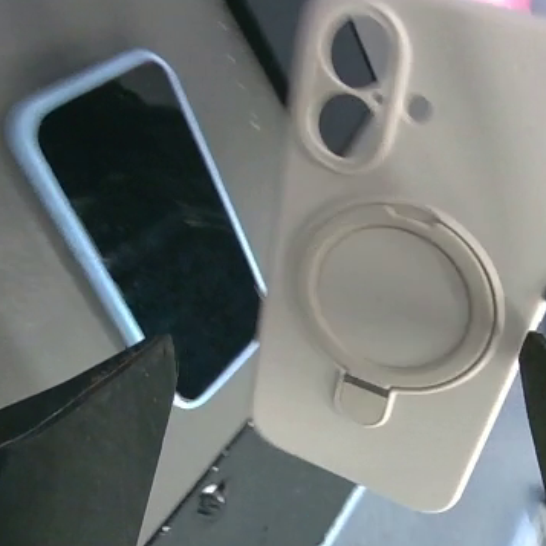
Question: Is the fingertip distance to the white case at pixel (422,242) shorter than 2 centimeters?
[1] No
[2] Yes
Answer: [1] No

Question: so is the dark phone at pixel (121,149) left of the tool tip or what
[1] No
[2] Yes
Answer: [2] Yes

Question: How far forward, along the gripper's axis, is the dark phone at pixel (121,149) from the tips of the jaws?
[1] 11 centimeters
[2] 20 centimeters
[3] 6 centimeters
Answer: [1] 11 centimeters

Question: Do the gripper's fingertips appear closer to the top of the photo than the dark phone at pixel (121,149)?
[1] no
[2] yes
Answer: [1] no

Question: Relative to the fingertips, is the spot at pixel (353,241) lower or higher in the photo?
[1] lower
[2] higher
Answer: [2] higher

